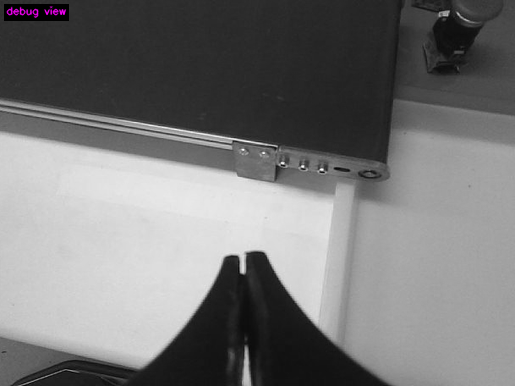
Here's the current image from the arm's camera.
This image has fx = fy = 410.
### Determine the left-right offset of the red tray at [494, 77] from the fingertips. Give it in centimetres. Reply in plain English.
Taken left-right from the claw, the red tray at [494, 77] is located 22.5 cm right.

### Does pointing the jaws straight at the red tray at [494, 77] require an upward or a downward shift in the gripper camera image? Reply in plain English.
In this camera frame, the fingers aim at the red tray at [494, 77] once they move up.

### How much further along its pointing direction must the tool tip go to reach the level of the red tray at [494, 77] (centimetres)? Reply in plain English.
Looking down the gripper's axis, the fingertips are behind the red tray at [494, 77] by 28.0 cm.

